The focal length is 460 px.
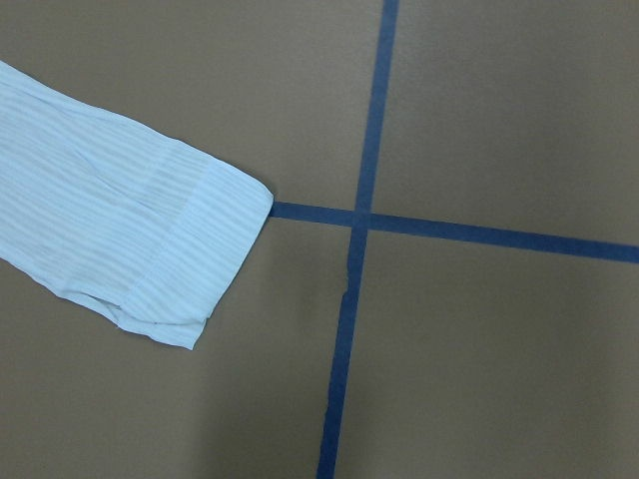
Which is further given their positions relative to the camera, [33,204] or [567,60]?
[33,204]

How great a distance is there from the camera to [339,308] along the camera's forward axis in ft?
0.912

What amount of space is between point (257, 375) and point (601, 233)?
0.219 metres

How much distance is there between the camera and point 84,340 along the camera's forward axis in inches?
11.56

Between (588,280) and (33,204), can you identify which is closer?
(588,280)

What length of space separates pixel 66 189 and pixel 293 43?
178 millimetres

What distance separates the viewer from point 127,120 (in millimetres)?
309

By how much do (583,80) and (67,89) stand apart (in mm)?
336

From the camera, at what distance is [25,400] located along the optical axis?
0.292m

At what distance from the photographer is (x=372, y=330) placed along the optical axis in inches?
10.79

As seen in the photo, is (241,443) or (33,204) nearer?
(241,443)

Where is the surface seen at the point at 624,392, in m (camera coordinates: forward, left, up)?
(0.255, -0.168, -0.086)

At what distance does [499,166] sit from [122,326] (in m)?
0.251

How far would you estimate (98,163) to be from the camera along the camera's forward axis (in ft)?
1.005

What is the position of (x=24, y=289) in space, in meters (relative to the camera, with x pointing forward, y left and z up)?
(0.303, 0.195, -0.034)

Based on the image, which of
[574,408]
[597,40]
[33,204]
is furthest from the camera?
[33,204]

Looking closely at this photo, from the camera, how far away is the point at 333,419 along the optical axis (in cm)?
26.7

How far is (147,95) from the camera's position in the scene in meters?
0.309

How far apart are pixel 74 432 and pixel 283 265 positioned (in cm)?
16.6

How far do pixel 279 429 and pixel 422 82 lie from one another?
230mm

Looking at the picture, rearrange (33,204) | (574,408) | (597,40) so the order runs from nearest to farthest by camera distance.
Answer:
(574,408) < (597,40) < (33,204)

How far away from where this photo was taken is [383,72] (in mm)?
294

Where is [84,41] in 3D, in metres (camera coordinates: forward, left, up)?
(0.320, 0.165, 0.137)
